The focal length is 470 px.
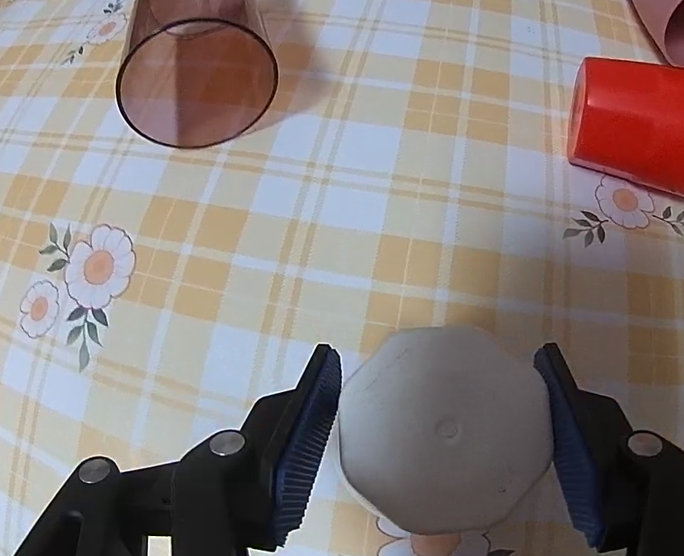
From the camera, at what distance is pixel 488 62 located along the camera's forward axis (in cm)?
22.0

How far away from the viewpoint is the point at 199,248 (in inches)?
7.54

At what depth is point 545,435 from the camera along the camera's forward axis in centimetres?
9.2

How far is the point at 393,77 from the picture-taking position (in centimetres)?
22.0

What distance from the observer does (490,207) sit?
0.189 m

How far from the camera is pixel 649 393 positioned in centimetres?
15.4

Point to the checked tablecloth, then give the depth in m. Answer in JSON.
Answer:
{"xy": [400, 199], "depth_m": 0.194}

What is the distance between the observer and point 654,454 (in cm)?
6.5

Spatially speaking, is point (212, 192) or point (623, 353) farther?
point (212, 192)

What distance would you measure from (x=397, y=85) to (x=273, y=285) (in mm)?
115

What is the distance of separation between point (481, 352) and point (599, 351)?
9.4 cm

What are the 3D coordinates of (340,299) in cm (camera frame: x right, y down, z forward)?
(-0.1, 0.8, 18.0)

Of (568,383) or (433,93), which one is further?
(433,93)

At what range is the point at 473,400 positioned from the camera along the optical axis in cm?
9.4

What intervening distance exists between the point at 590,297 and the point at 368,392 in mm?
119

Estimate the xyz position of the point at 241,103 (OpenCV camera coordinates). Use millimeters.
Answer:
(-47, -76, 198)

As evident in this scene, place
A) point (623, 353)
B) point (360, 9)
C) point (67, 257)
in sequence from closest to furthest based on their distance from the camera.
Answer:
point (623, 353)
point (67, 257)
point (360, 9)

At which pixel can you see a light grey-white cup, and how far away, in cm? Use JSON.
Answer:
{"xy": [444, 431], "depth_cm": 9.2}

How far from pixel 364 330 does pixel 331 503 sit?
0.213 feet
